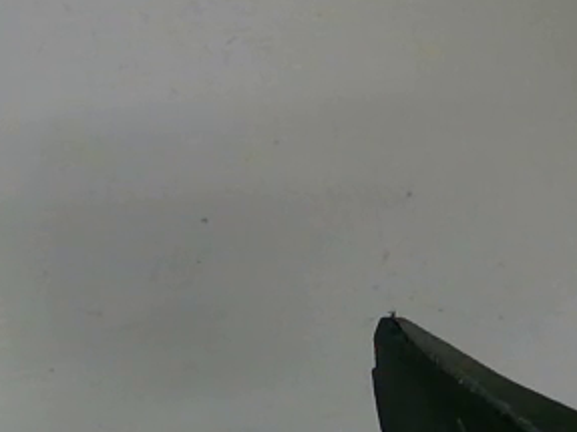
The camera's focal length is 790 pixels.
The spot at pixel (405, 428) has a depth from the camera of 13.3 centimeters.
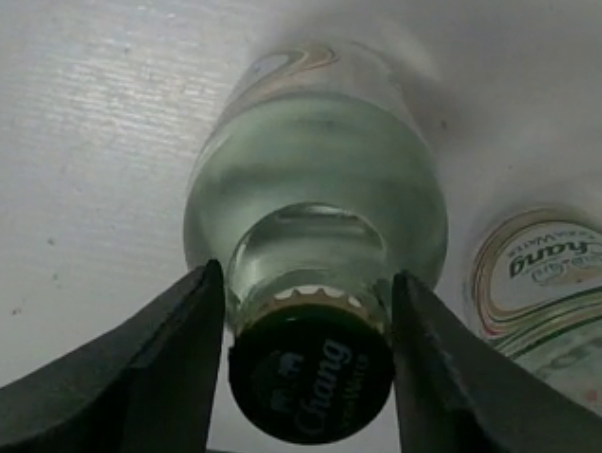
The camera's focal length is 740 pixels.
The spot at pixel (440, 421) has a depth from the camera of 7.7 centimeters.
